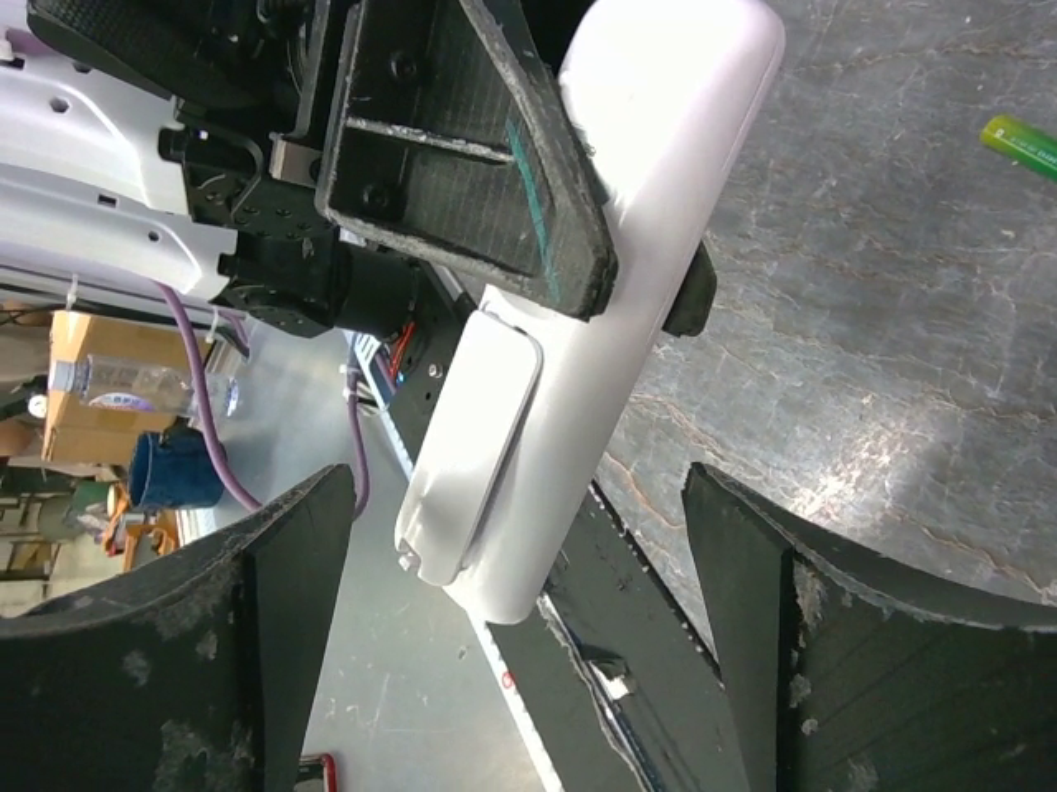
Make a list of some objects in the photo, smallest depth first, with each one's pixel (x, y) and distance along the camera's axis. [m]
1. clear plastic bottle: [98, 380], 0.684 m
2. dark blue mug: [174, 469], 0.708 m
3. cardboard box: [75, 433], 0.847 m

